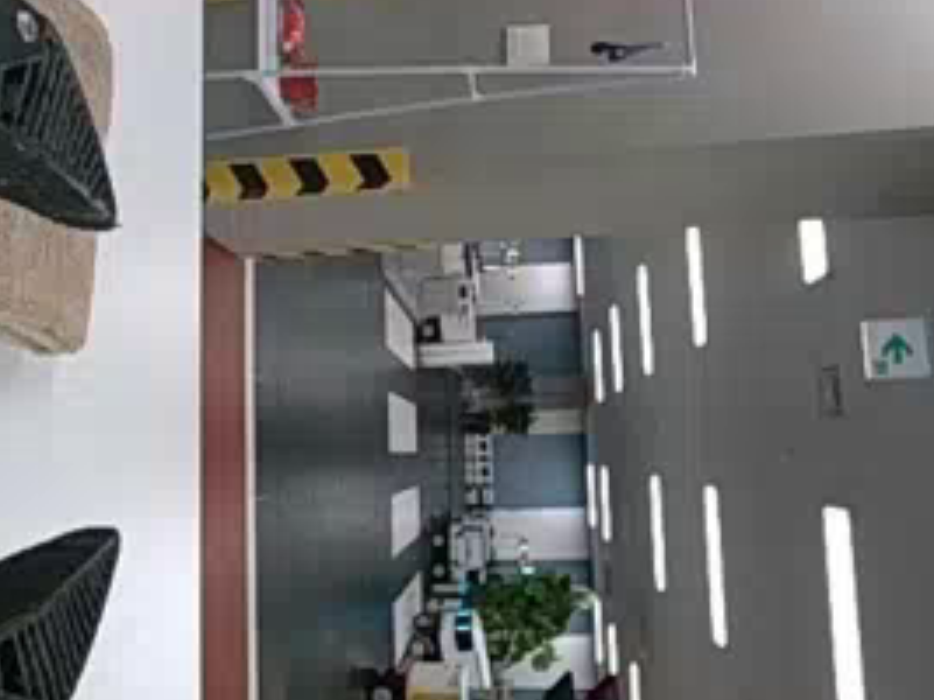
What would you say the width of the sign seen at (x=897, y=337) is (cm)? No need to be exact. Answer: Looks like 24 cm.
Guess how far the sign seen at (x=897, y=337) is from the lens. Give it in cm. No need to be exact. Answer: 283 cm from the camera.
